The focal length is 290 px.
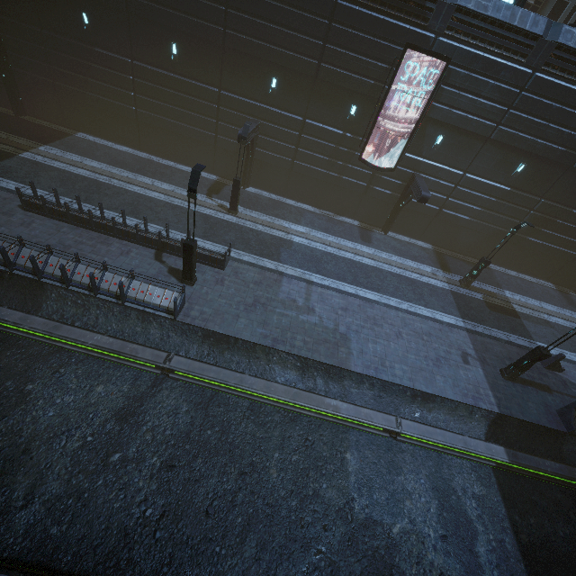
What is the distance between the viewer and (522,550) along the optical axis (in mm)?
10703

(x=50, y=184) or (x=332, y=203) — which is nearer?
(x=50, y=184)

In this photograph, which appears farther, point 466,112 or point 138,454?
point 466,112

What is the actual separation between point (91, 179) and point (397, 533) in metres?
24.2

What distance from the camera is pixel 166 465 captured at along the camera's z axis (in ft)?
32.1

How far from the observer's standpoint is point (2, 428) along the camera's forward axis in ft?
30.7

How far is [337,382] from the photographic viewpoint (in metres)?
13.3

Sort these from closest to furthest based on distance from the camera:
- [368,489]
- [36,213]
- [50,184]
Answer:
[368,489] → [36,213] → [50,184]

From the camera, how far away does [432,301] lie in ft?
61.1

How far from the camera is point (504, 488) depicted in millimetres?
12211

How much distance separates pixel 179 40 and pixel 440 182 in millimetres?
19816

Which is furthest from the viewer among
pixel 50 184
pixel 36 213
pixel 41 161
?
pixel 41 161

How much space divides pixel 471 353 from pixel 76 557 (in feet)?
60.1

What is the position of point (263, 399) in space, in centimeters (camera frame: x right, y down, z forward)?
(-104, 466, 1206)

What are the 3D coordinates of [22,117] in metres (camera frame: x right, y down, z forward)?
(-20.36, -13.06, 22.05)

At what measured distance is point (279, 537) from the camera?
30.1 feet

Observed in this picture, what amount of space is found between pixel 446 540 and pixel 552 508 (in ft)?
18.7

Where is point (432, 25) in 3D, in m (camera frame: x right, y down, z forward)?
(8.06, -14.63, 16.06)

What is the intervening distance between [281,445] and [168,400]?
473 cm

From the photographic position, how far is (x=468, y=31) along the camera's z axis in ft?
52.5

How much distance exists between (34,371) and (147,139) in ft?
61.7

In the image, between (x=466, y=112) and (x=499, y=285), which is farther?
(x=499, y=285)

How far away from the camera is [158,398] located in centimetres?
1123
